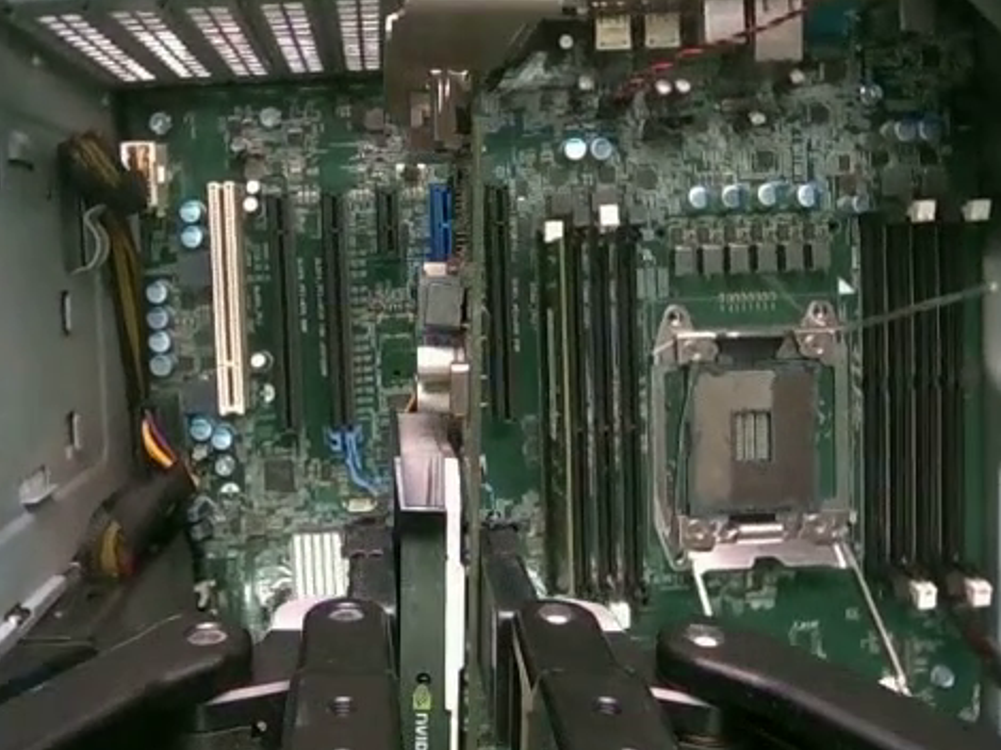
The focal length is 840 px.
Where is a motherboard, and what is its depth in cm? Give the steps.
Position in the image: (720, 246)
Opposite edges: (150, 360), (976, 360)
Size in pixels = 976 - 150 = 826 px
Real size ≈ 32.0 cm
Depth = focal length × real size / size in pixels = 840 × 32.0 / 826 = 32.5 cm
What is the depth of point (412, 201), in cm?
32.2
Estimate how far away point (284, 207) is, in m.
0.315
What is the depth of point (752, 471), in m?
0.324
